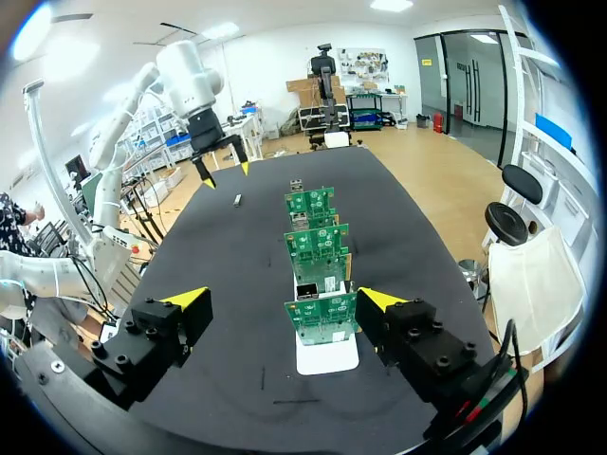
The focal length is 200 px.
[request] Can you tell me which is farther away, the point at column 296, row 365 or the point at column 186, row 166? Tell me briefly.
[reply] The point at column 186, row 166 is further.
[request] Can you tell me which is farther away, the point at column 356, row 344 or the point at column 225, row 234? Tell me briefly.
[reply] The point at column 225, row 234 is further.
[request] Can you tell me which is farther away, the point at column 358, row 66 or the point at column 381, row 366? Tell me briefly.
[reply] The point at column 358, row 66 is further.
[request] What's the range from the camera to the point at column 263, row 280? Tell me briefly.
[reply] 34.0 cm.
